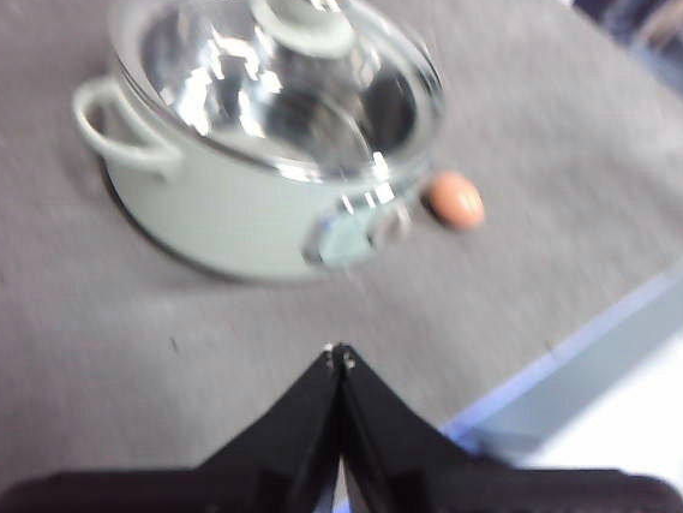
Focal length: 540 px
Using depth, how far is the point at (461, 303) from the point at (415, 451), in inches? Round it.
The estimated distance from the point at (415, 451) to the point at (461, 303) is 17 in.

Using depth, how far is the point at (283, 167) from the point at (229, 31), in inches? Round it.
The estimated distance from the point at (229, 31) to the point at (283, 167) is 7 in.

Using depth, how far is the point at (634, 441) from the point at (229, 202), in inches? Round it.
The estimated distance from the point at (229, 202) to the point at (634, 441) is 15 in.

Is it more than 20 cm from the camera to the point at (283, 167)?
Yes.

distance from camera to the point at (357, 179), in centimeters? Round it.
In this image, the depth of the point at (357, 179) is roughly 35 cm.

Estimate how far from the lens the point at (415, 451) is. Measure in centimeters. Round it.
The point at (415, 451) lies at roughly 8 cm from the camera.

